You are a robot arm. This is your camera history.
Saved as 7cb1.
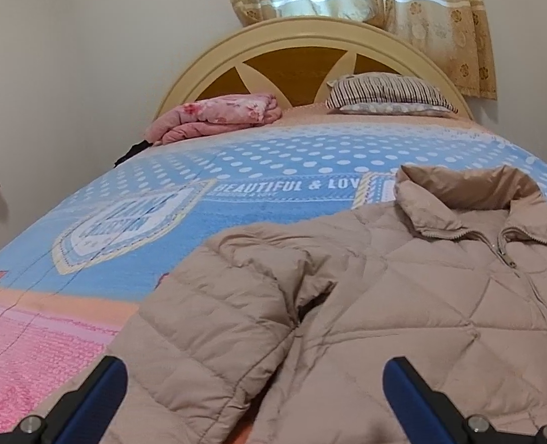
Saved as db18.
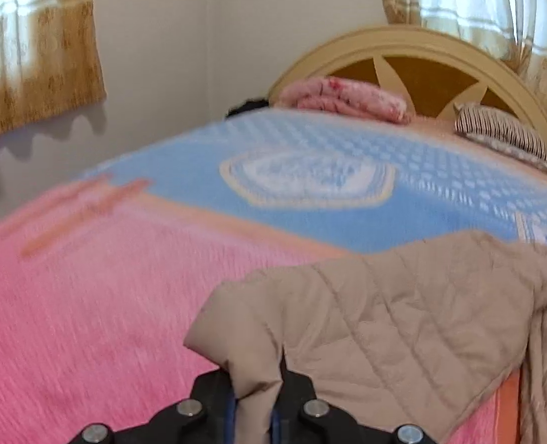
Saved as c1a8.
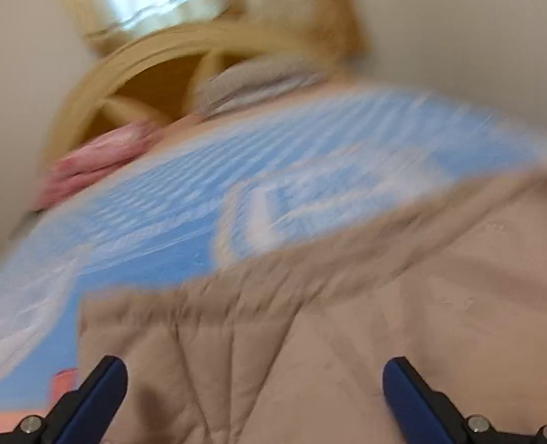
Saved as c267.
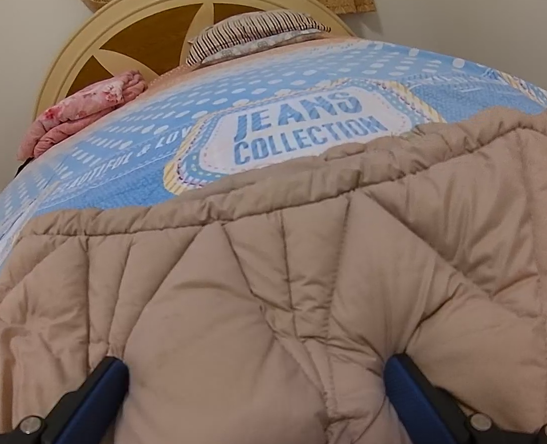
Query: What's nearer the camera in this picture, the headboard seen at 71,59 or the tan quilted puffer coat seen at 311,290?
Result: the tan quilted puffer coat
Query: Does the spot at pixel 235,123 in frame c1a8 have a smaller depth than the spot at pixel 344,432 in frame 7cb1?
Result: no
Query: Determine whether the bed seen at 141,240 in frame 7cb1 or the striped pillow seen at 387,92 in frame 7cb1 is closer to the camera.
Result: the bed
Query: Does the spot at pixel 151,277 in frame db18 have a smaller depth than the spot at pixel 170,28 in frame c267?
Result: yes
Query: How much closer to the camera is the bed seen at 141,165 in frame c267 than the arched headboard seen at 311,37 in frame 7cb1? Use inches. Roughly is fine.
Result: 41 inches
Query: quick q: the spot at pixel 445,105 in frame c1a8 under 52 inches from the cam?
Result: yes
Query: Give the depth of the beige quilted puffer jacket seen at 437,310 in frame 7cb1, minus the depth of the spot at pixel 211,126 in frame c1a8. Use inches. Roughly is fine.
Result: -35 inches
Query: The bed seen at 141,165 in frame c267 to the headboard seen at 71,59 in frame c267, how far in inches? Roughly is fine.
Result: 58 inches
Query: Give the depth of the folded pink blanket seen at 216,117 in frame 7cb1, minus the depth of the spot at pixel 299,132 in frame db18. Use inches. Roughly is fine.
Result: 13 inches
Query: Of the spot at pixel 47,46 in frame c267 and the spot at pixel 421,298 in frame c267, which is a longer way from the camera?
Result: the spot at pixel 47,46 in frame c267
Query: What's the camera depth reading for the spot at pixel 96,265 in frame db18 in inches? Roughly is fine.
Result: 12 inches
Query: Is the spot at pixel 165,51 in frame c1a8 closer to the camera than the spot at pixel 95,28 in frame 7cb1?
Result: yes
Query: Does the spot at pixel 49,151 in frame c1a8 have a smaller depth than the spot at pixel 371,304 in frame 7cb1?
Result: no
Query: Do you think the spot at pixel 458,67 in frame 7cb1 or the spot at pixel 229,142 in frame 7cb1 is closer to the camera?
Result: the spot at pixel 229,142 in frame 7cb1
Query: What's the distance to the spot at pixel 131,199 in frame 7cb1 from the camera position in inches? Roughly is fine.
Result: 26 inches
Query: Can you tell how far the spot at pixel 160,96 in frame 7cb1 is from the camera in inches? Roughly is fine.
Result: 70 inches
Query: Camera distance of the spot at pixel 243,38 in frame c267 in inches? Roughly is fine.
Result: 45 inches
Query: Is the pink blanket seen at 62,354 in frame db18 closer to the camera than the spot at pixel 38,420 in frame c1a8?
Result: no
